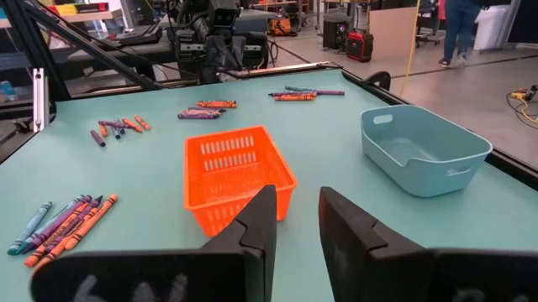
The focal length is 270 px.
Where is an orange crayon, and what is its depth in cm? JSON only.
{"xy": [87, 226], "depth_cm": 30.9}
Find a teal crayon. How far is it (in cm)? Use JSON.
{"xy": [45, 206], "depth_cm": 34.2}
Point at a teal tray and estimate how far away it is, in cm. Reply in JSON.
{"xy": [426, 151], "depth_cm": 39.9}
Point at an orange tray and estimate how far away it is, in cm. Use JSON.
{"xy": [236, 163], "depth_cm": 40.2}
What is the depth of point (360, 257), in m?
0.068
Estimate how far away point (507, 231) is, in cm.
27.8
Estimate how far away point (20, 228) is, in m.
0.322
